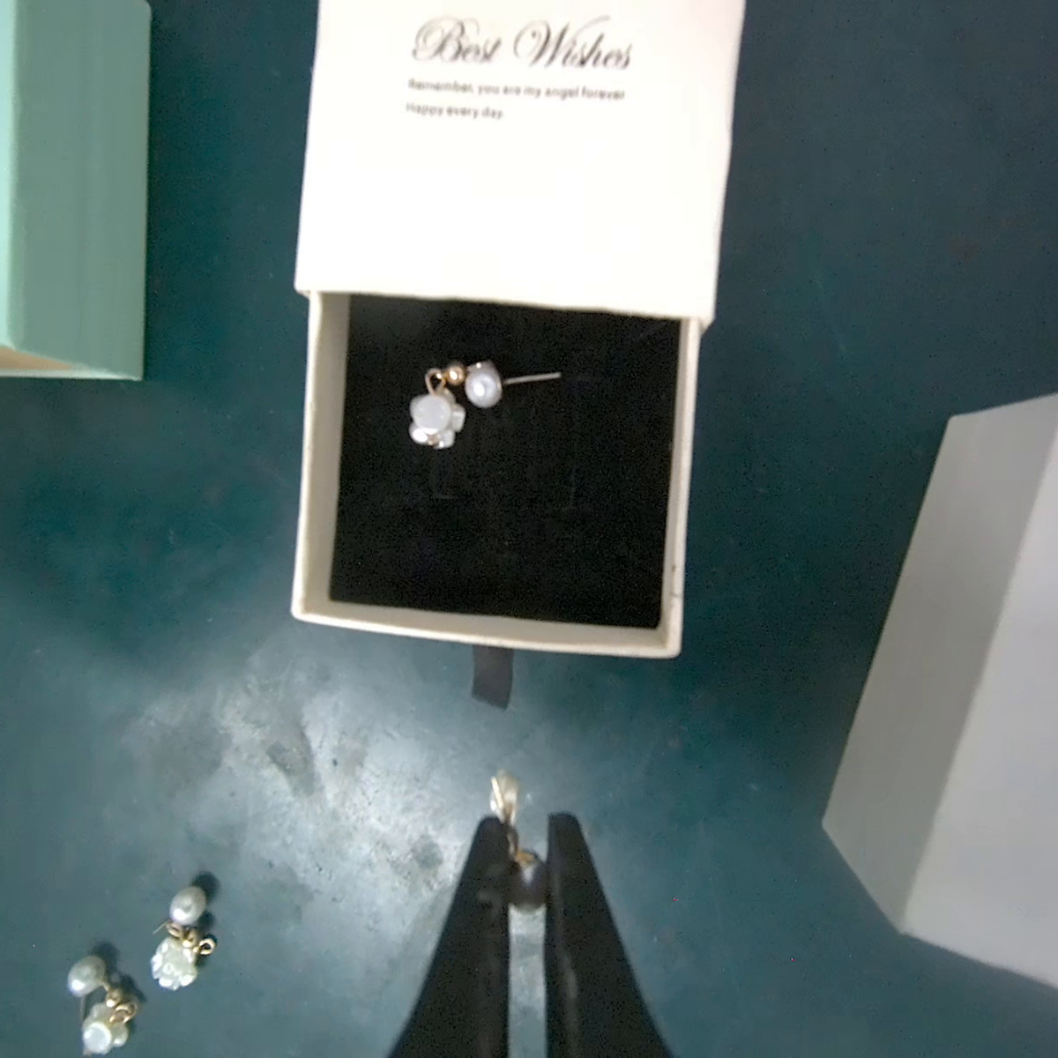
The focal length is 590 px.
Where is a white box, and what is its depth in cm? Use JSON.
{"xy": [519, 141], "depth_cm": 11.2}
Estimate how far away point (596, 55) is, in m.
0.110
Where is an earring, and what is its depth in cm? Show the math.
Position in the image: (178, 953)
Edge pixels: (166, 988), (205, 895)
Apparent span = sqrt((205 - 166)**2 + (988 - 895)**2) = 101 px
Actual span ~ 2.5 cm
Distance from the camera = focal length * actual span / apparent span = 590 * 2.5 / 101 = 14.6 cm
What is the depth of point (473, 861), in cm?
8.7
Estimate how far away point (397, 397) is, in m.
0.134
